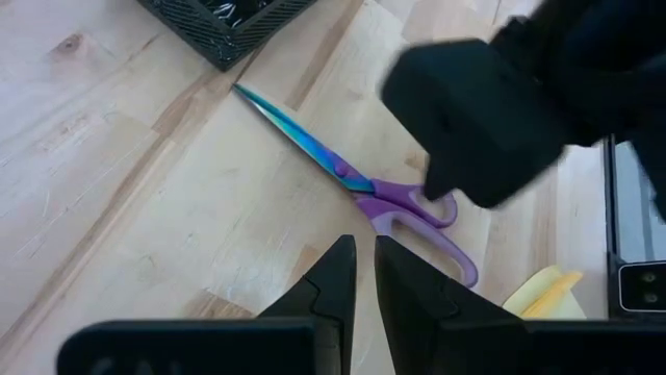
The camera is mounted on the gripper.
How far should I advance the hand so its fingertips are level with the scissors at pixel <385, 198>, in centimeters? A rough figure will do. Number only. 12
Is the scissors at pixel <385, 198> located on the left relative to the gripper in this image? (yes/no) No
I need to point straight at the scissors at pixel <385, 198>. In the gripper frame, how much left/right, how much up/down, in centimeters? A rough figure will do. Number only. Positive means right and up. 2, -3
